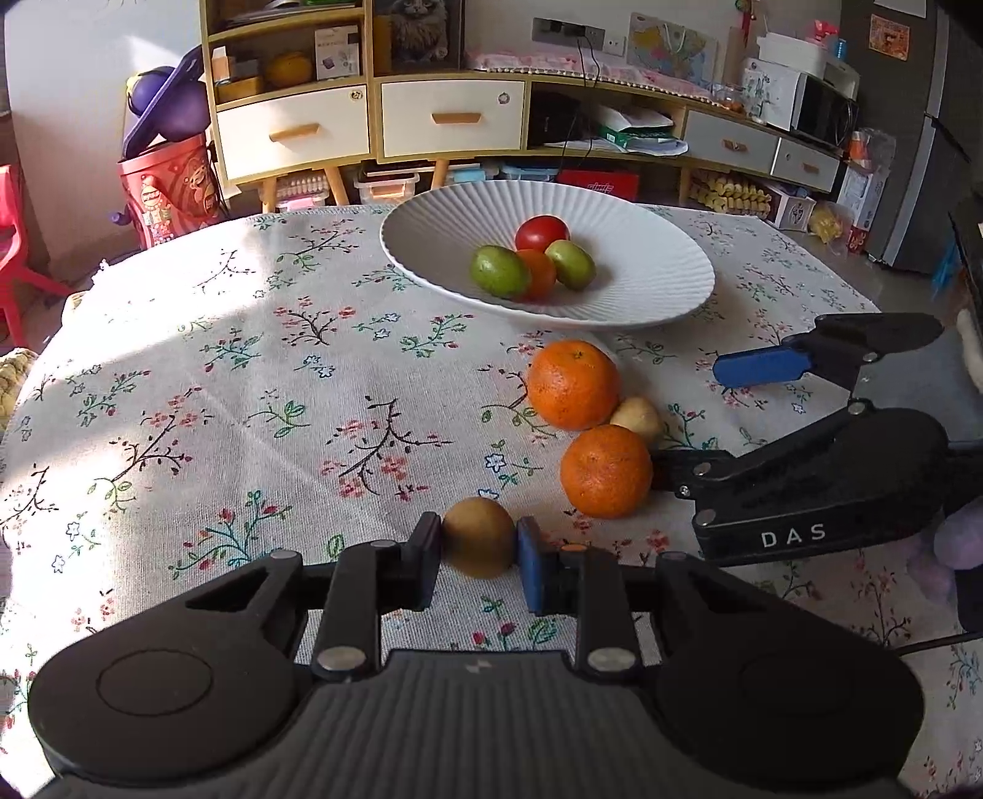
the white ribbed plate distance to camera	27.5 cm
gripper opening for the round orange citrus near (x=606, y=470)	3.6 cm
further back: the small red tomato near (x=540, y=231) or the round orange citrus near (x=606, y=470)	the small red tomato
